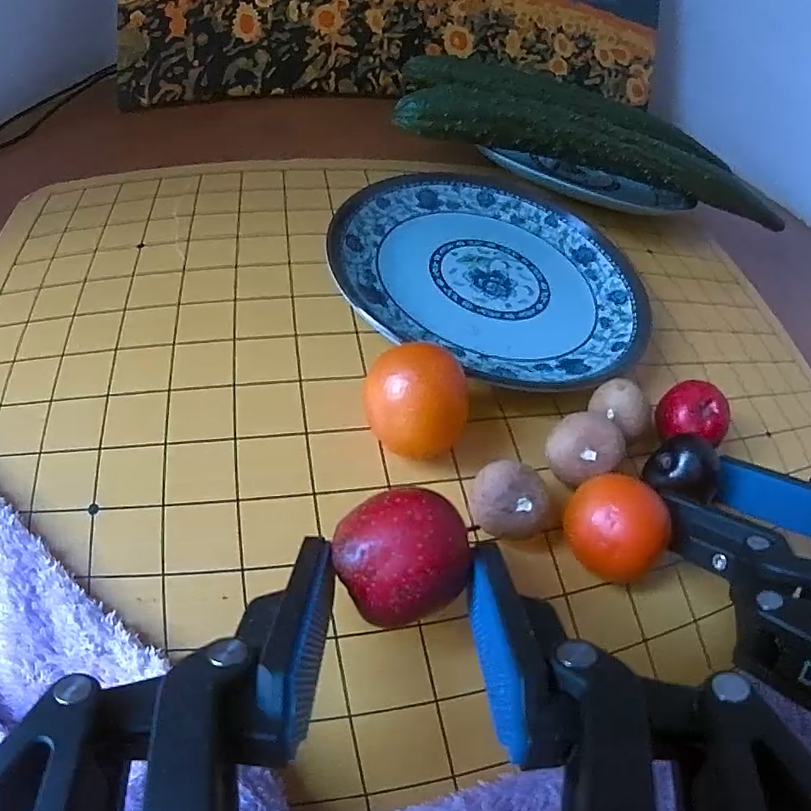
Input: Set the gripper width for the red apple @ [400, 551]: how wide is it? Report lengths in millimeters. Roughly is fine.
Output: 30
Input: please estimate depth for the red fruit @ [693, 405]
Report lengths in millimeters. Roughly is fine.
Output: 173
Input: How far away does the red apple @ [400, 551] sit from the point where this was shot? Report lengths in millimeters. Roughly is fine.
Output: 106
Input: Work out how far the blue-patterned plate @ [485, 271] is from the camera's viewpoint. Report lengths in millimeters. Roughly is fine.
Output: 231
